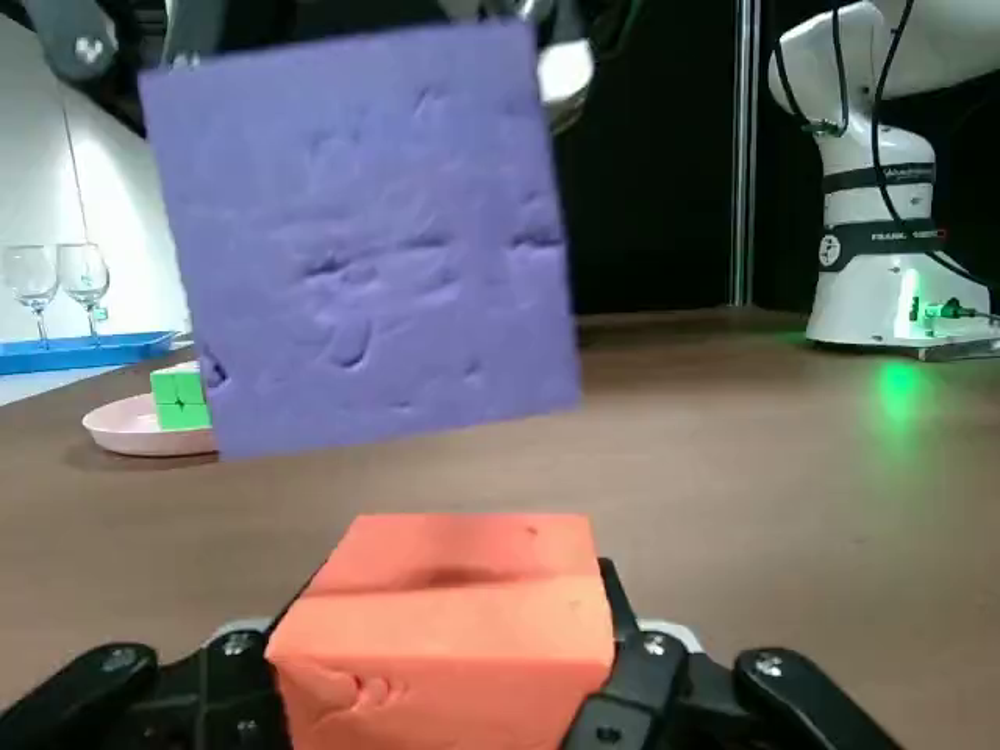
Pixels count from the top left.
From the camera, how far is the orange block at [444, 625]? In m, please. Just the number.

0.109

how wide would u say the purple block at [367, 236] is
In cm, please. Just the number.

5.6

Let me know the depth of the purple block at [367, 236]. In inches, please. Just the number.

3.4

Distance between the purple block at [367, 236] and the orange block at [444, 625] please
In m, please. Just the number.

0.069

